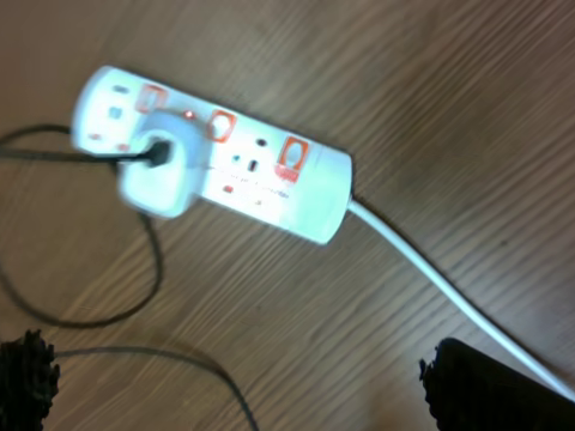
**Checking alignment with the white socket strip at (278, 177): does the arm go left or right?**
From what I can see, right.

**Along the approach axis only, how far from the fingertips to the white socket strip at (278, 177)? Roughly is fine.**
Approximately 18 cm.

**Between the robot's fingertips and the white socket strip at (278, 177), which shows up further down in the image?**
The robot's fingertips are further down in the image.

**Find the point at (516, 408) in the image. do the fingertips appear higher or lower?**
The fingertips are higher in the image.

